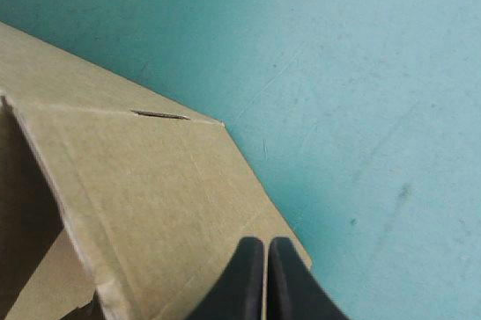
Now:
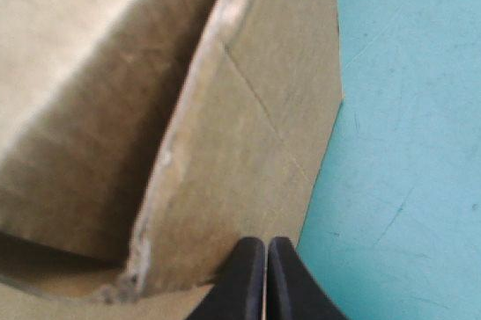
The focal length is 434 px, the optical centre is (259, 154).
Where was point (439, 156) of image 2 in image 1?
[330, 178]
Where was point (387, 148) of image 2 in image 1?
[289, 171]
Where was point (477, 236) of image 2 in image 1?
[354, 244]
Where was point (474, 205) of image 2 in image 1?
[354, 220]
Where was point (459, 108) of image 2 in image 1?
[349, 137]
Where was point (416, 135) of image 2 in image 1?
[313, 160]
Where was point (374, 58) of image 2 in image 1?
[282, 88]
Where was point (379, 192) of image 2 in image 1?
[281, 209]
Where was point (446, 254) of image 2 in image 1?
[329, 259]
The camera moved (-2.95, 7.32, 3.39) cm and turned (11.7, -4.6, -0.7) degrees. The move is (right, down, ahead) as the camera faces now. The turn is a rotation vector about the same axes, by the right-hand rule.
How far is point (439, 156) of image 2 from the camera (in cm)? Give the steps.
Same point in image 1: (330, 178)
Lens distortion: small
Corrected for the turn = (330, 178) rotated by (-11.7, 4.6, 0.7) degrees = (369, 272)
Disparity in y = 272 - 156 = 116 px
Pixels from centre = 272 - 154 = 118 px
Depth = (focal length * move down - pixels from centre * move ahead) / disparity = (434 * 7.32 - 118 * 3.39) / 116 = (3176.88 - 400.02) / 116 = 2776.86 / 116 = 23.9 cm
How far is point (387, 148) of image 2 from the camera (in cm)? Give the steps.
Same point in image 1: (289, 171)
Lens distortion: small
Corrected for the turn = (289, 171) rotated by (-11.7, 4.6, 0.7) degrees = (325, 263)
Disparity in y = 263 - 148 = 115 px
Pixels from centre = 263 - 154 = 109 px
Depth = (focal length * move down - pixels from centre * move ahead) / disparity = (434 * 7.32 - 109 * 3.39) / 115 = (3176.88 - 369.51) / 115 = 2807.37 / 115 = 24.4 cm
